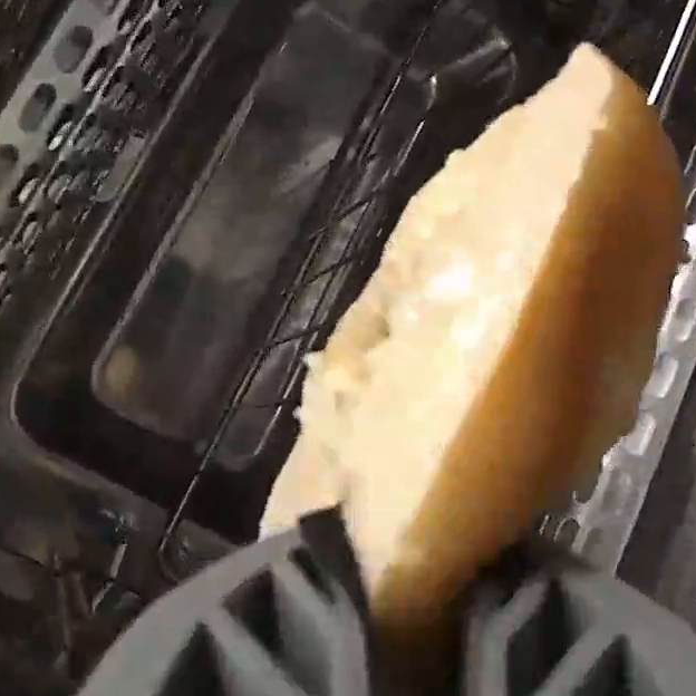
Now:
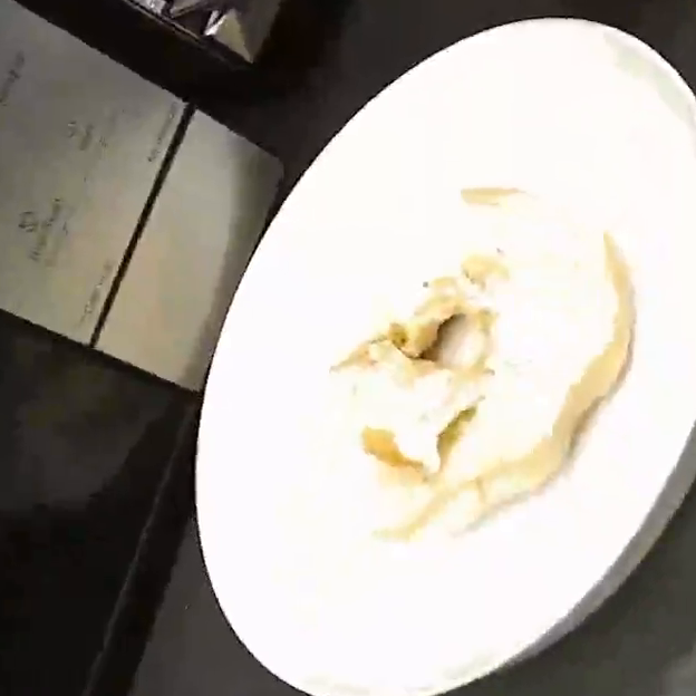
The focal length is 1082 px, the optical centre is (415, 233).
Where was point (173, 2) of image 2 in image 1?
out of view
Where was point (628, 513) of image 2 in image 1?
out of view
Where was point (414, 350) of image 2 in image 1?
out of view
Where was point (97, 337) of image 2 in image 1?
out of view
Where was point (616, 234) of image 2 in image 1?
out of view
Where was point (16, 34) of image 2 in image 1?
out of view
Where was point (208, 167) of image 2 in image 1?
out of view
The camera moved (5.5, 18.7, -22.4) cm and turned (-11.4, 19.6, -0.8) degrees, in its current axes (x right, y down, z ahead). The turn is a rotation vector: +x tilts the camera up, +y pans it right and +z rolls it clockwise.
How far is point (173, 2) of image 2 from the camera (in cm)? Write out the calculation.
Match in image 1: out of view, so can't triangulate
Depth by eye ≈ 37.8 cm
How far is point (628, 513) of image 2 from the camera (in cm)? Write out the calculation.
Match in image 1: out of view, so can't triangulate
Depth by eye ≈ 22.2 cm
